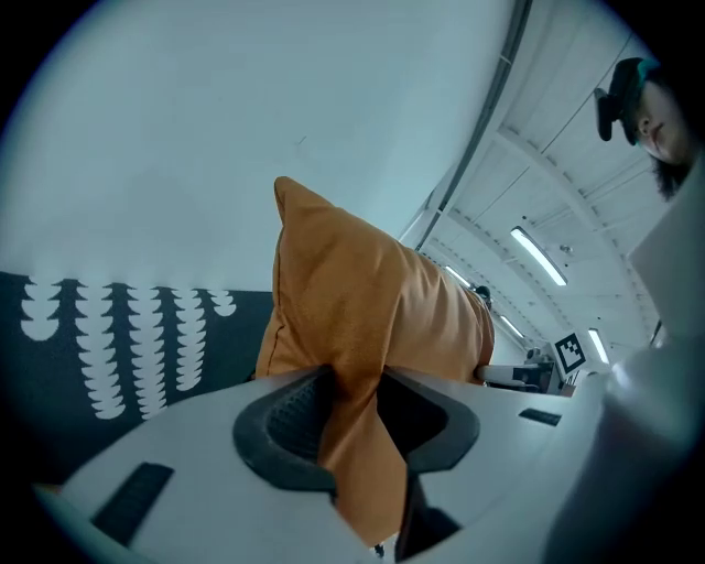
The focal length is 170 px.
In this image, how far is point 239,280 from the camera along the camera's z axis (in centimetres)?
29.7

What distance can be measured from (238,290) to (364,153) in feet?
1.386

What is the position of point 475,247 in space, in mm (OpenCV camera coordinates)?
(2624, -762, 3000)

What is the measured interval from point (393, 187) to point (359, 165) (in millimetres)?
319

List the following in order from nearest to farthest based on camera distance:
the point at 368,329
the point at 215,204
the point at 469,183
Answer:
the point at 368,329
the point at 215,204
the point at 469,183

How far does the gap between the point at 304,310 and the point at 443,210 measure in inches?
132.90

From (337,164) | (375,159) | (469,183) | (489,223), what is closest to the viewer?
(337,164)

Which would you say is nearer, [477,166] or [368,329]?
[368,329]

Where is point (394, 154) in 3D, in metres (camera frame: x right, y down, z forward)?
(0.140, -0.411, 0.445)

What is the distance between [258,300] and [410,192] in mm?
925

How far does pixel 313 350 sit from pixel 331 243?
0.077 metres

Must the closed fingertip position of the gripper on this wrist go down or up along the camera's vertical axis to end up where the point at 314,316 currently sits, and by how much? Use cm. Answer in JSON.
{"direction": "up", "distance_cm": 3.1}

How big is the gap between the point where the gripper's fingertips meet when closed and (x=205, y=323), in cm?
25.0

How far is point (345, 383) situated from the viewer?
103 mm

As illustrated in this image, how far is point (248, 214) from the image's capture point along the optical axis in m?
0.227

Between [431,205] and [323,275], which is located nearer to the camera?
[323,275]

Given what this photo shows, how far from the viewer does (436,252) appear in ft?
14.160

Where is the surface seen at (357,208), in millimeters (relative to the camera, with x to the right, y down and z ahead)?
(20, -241, 508)

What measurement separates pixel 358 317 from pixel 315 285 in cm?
3.7

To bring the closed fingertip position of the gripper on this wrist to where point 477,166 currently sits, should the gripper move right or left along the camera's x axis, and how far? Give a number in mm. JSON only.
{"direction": "right", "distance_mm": 1633}

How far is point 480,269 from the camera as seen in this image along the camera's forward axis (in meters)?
3.555

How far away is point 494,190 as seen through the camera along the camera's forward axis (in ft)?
5.515

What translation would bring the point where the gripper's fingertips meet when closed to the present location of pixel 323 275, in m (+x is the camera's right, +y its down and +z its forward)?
(-0.027, -0.058, 0.004)

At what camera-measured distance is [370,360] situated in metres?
0.102

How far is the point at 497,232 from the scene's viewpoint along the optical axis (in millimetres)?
2284

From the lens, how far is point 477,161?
1.372m

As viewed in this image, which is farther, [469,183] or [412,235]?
[412,235]
